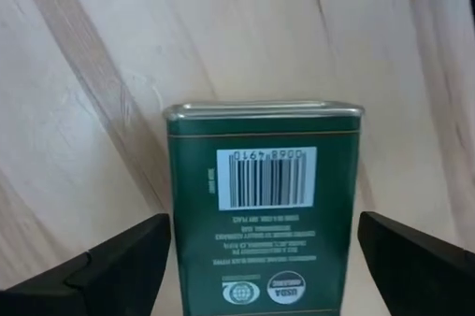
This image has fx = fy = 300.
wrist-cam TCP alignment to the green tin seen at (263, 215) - 0 centimeters left, then 1 centimeter up
